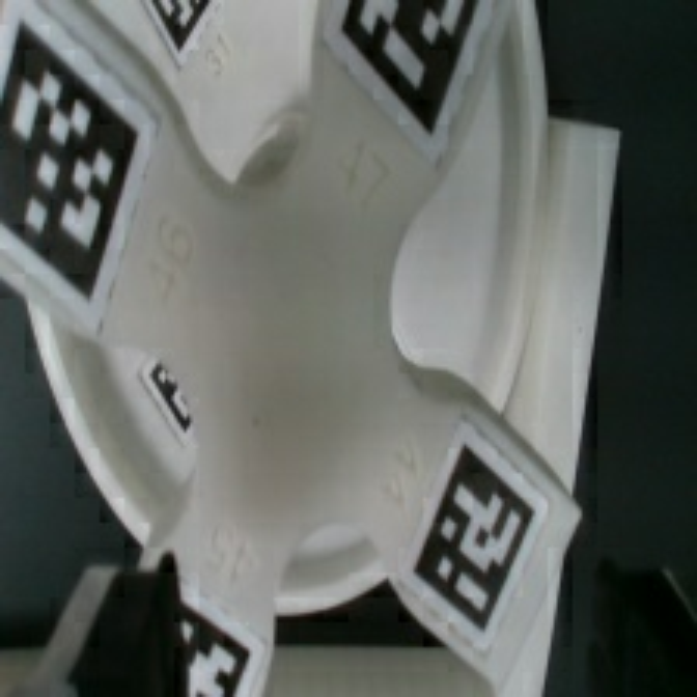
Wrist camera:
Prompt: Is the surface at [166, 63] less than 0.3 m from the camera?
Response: Yes.

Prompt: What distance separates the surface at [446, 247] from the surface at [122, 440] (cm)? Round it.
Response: 14 cm.

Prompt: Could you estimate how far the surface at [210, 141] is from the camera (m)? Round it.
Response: 0.19 m.

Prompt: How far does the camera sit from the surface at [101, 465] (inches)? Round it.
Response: 8 in.

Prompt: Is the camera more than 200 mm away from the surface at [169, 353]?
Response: No.

